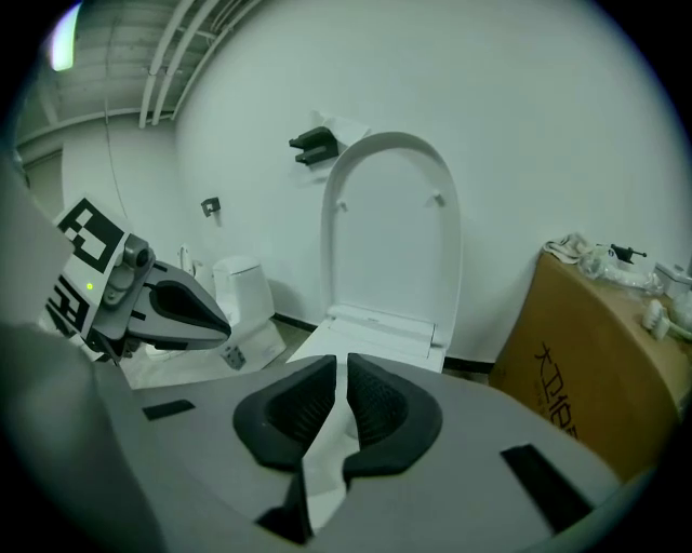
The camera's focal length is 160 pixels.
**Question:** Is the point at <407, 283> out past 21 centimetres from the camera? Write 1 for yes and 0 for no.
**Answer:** 1

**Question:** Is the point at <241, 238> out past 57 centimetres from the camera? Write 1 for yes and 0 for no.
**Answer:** 1

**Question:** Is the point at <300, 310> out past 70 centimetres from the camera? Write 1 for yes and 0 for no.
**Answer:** 1

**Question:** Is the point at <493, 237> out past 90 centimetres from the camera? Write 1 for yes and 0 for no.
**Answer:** 0

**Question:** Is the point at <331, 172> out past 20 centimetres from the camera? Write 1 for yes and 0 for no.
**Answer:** 1

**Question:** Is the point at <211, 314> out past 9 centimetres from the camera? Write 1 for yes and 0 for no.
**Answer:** 1

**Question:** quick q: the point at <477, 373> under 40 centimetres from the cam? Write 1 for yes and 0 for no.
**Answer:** 0

